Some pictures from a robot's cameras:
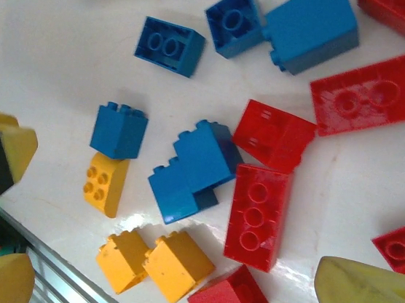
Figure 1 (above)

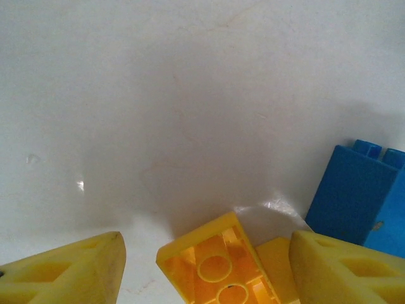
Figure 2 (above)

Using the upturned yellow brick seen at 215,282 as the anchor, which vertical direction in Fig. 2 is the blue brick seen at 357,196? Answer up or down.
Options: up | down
up
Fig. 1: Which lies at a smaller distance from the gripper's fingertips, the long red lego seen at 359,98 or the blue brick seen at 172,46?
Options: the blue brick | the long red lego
the long red lego
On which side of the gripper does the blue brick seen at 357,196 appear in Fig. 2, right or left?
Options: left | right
right
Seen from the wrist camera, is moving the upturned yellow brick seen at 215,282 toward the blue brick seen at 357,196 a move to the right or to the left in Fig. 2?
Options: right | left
right
